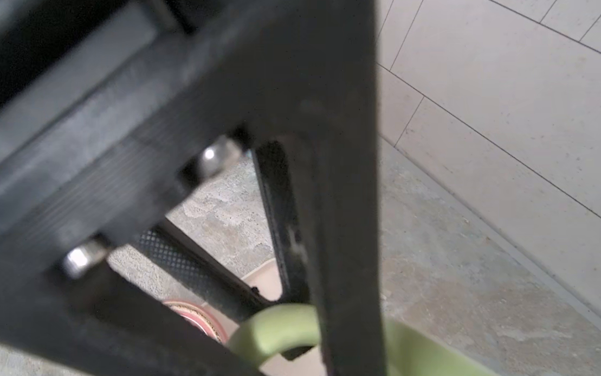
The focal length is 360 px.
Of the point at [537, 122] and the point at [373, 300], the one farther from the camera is the point at [537, 122].
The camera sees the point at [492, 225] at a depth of 567 mm.
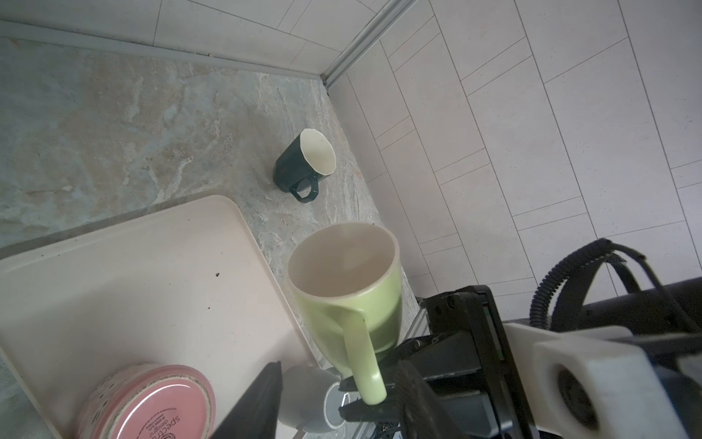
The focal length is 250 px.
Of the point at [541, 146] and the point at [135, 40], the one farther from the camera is the point at [541, 146].
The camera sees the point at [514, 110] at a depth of 556 mm.
